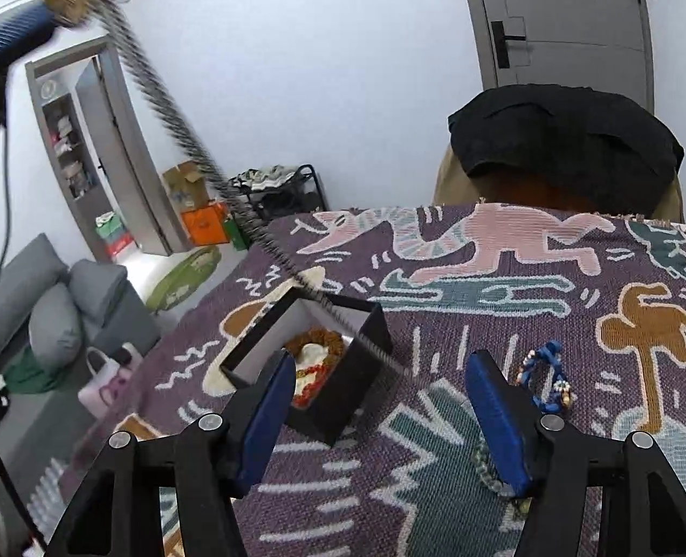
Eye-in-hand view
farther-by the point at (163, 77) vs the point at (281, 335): 1.58 m
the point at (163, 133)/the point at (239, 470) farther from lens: The point at (163, 133)
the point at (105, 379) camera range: 1.17 m
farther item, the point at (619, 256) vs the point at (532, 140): The point at (532, 140)
